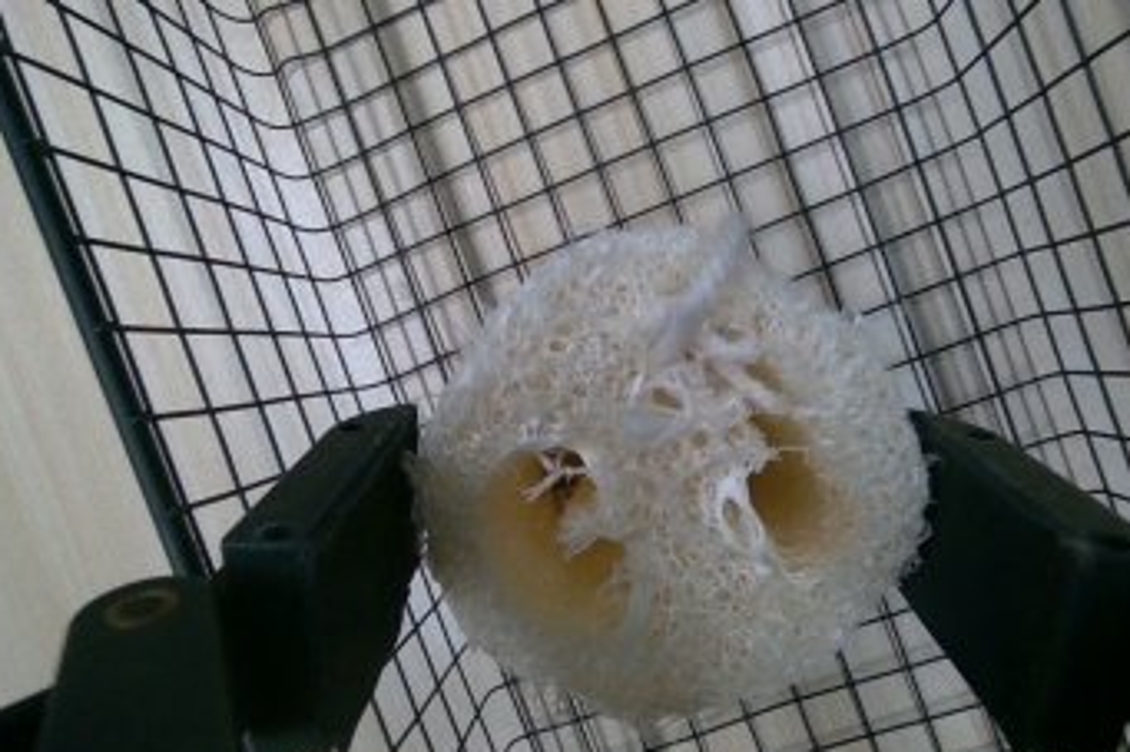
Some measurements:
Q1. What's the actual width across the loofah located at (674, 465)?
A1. 0.050 metres

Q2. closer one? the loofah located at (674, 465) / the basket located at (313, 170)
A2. the loofah

